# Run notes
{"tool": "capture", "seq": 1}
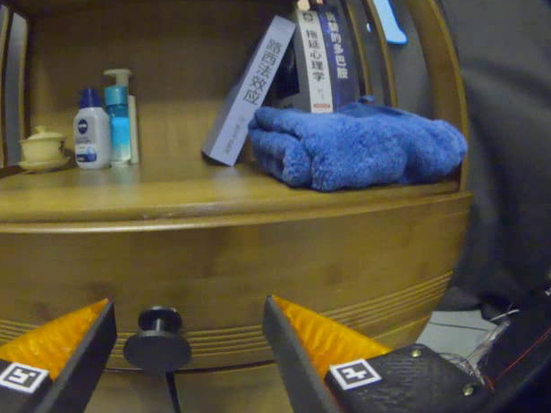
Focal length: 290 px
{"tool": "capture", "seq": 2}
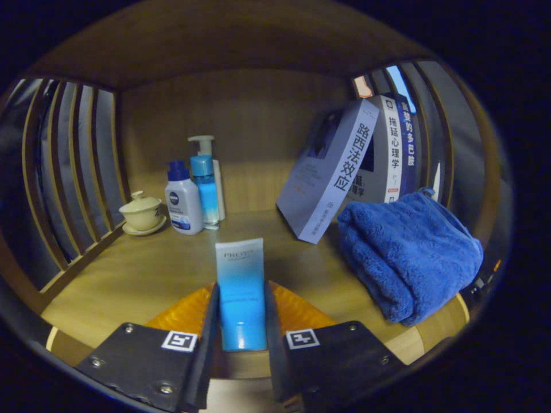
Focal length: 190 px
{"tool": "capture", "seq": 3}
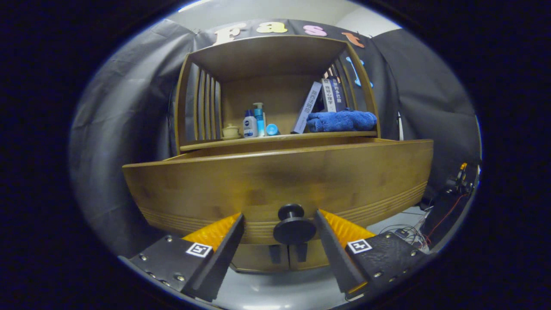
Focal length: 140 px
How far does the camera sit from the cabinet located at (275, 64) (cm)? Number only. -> 48
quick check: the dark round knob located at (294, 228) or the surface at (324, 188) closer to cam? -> dark round knob located at (294, 228)
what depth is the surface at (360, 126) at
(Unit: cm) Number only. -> 30
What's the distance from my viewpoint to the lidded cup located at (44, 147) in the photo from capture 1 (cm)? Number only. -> 32
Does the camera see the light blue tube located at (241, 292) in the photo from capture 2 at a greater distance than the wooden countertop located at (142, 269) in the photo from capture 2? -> no
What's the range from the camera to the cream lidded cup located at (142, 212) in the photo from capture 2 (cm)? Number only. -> 25
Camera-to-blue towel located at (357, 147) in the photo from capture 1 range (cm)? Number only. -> 19
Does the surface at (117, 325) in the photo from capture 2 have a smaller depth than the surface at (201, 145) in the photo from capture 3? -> yes
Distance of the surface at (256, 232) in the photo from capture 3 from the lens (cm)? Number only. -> 14
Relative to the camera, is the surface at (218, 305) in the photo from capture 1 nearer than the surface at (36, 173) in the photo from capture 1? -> yes
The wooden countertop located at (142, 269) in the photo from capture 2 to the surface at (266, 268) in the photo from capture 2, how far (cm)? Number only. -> 16
